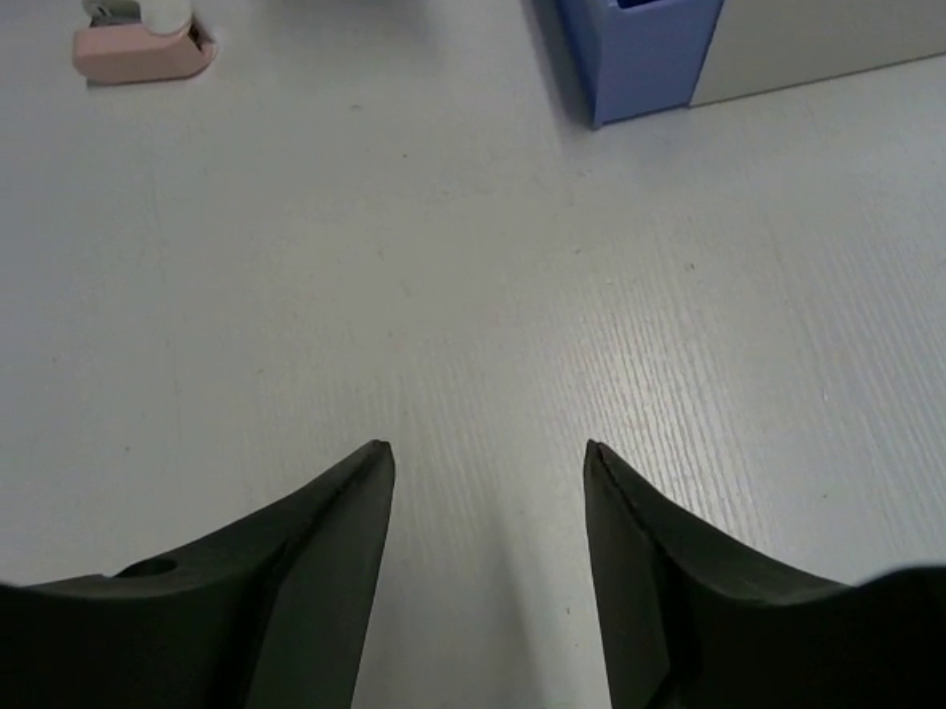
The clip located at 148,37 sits 12in from the gripper's fingertips.
